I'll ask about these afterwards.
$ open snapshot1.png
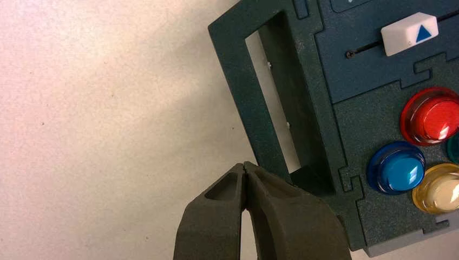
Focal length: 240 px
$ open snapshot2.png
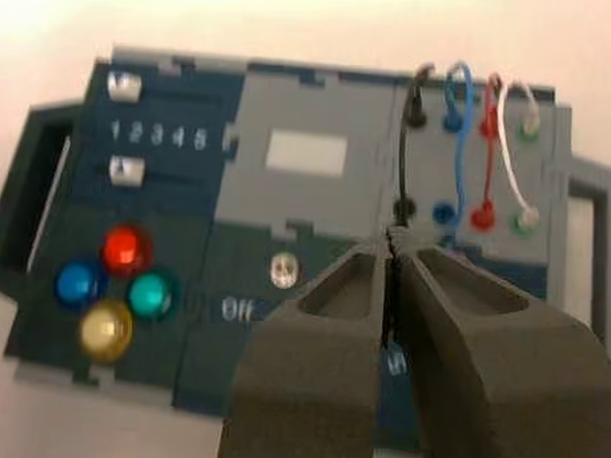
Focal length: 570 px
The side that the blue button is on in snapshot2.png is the left.
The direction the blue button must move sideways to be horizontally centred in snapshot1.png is left.
